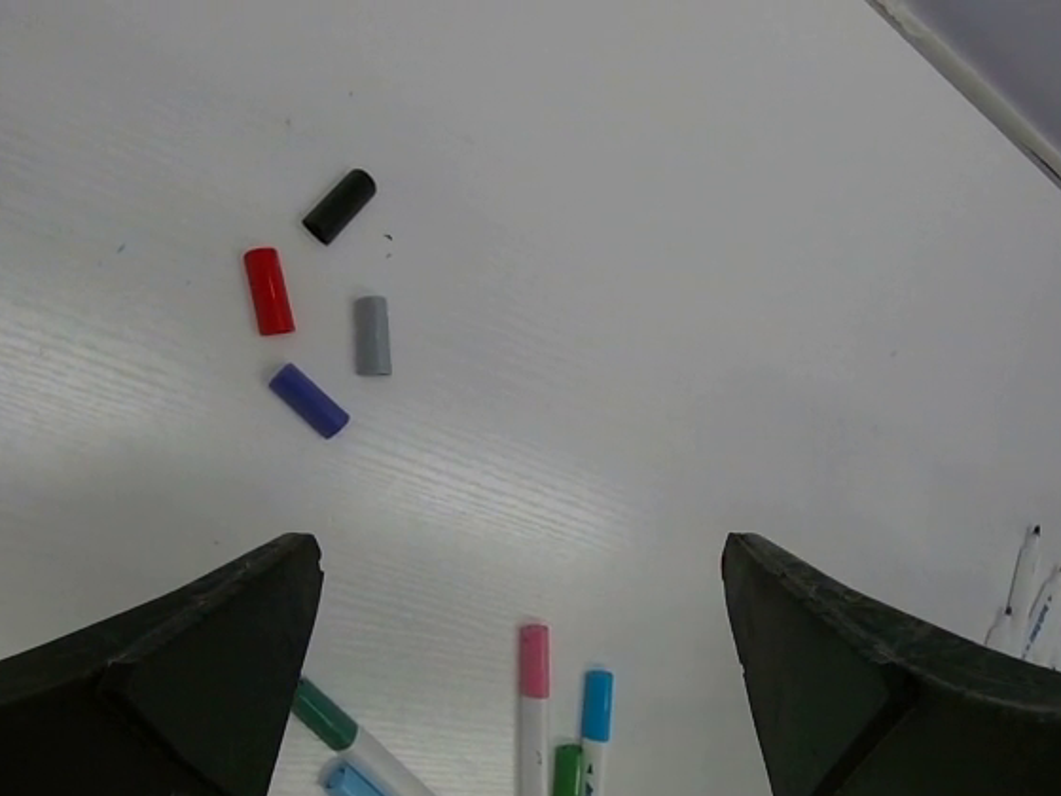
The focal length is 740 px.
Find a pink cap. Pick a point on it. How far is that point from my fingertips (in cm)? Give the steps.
Where the fingertips would meet: at (520, 546), depth ≈ 14.9 cm
Pink cap: at (535, 660), depth ≈ 32.5 cm
Ahead = object depth − fingertip depth = 32.5 − 14.9 = 17.6 cm
Right of the fingertips ≈ 0.0 cm
Down from the fingertips ≈ 6.9 cm
Straight-line distance = √(ahead² + right² + down²) = √(17.6² + 0.0² + 6.9²) = 18.9 cm
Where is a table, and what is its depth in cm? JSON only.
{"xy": [696, 285], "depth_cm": 37.5}
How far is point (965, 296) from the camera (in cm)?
49.4
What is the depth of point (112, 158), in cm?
24.7
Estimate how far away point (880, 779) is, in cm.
8.1
